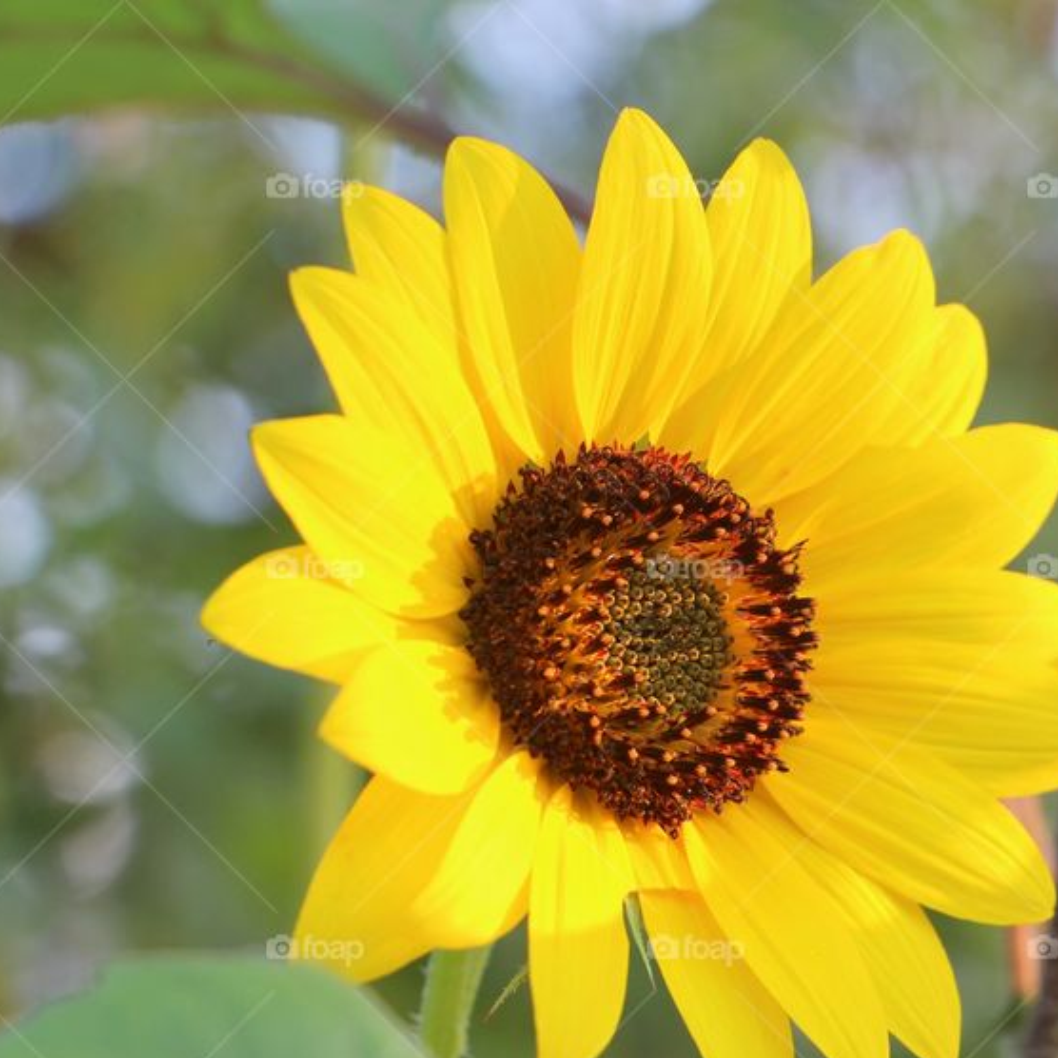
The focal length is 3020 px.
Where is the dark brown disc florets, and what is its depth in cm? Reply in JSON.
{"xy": [642, 628], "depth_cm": 36.5}
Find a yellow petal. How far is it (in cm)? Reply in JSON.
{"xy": [640, 286], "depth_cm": 32.7}
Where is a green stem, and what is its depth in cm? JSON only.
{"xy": [450, 1003], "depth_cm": 30.0}
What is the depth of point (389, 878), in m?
0.296
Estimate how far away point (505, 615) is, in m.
0.333
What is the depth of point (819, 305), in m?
0.329
